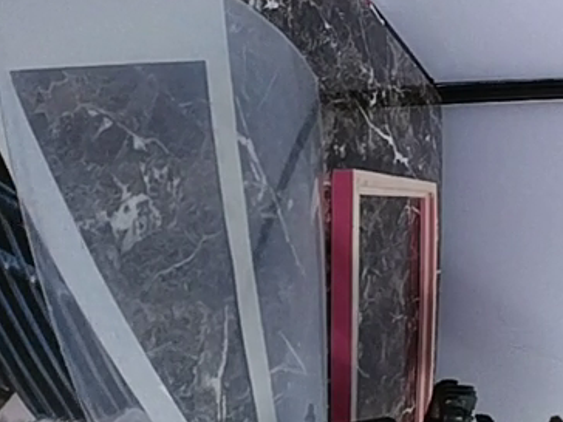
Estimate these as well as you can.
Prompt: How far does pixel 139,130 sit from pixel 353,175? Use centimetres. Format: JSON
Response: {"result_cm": 23.1}

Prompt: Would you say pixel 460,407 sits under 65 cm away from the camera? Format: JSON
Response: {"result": true}

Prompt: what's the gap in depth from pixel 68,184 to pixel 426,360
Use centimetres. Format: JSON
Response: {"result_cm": 51.4}

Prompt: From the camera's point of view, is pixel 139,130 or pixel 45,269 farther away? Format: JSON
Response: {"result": "pixel 139,130"}

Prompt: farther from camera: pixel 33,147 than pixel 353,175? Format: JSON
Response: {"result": false}

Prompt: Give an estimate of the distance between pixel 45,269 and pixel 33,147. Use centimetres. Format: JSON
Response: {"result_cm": 4.6}

